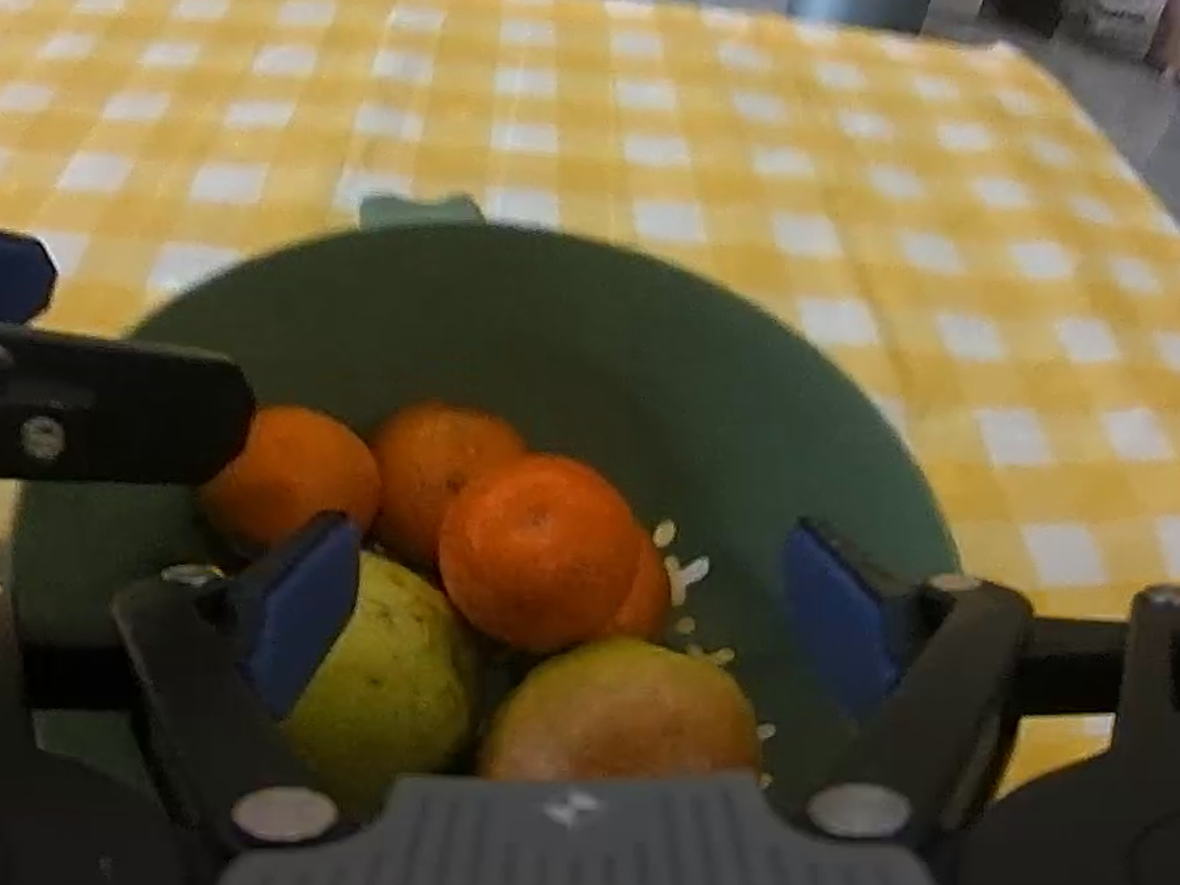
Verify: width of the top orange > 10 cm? No.
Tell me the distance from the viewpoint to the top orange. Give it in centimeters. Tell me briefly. It's roughly 19.5 cm from the lens.
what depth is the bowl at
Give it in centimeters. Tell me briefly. 26.2 cm or so.
